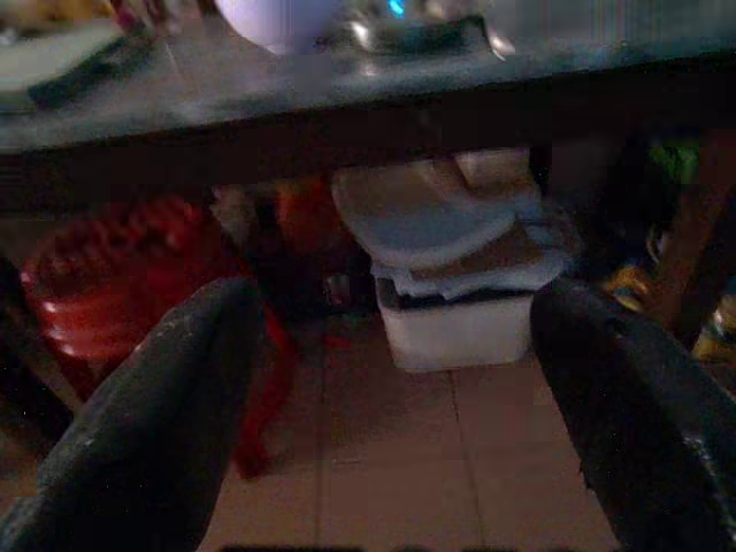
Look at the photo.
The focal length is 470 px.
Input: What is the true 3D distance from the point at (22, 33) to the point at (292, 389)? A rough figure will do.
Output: 30 in
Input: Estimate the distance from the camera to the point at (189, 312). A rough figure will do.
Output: 3 in
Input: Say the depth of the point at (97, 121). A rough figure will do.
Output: 15 in
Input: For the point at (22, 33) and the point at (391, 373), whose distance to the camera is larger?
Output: the point at (391, 373)
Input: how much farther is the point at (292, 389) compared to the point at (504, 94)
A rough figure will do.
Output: 26 in
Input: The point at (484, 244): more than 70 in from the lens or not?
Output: nope
